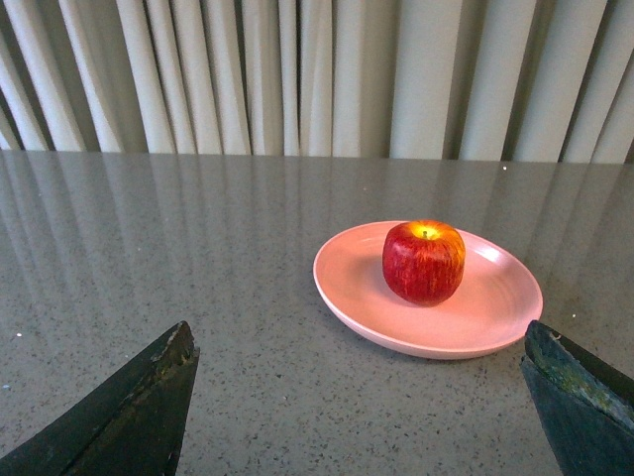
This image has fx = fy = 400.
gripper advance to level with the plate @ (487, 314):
18 cm
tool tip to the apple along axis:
19 cm
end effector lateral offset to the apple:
right: 8 cm
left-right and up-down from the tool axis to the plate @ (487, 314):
right: 14 cm, then down: 15 cm
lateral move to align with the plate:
right: 14 cm
